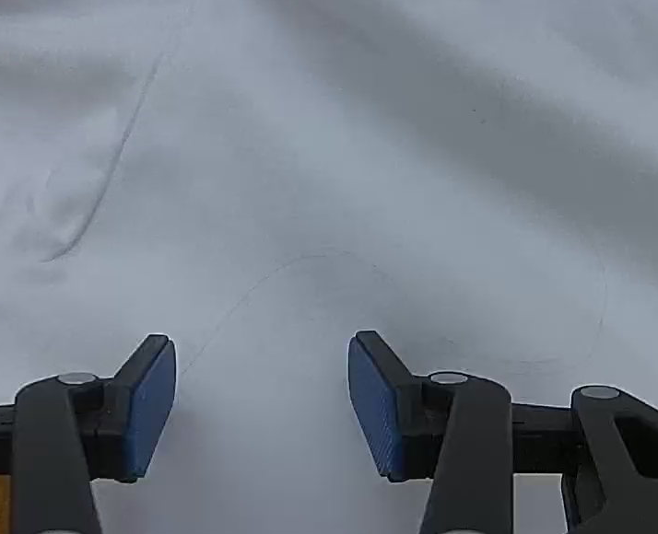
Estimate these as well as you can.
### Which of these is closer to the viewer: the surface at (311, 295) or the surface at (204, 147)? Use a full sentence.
Of the two, the surface at (311, 295) and the surface at (204, 147), the one nearest the camera is the surface at (311, 295).

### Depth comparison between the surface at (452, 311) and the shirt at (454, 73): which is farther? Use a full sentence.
Measured from the camera, the farther of the surface at (452, 311) and the shirt at (454, 73) is the shirt at (454, 73).

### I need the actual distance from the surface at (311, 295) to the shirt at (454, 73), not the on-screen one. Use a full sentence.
The surface at (311, 295) and the shirt at (454, 73) sit about 2.9 inches from each other.

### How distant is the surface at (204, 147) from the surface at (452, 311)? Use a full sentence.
The 3D distance between the surface at (452, 311) and the surface at (204, 147) comes to 3.4 inches.

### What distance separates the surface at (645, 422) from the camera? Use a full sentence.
The distance from the camera to the surface at (645, 422) is 3.4 inches.

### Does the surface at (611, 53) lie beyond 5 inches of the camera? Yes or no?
yes

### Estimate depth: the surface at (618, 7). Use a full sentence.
Seen from the camera, the surface at (618, 7) lies at a depth of 7.2 inches.

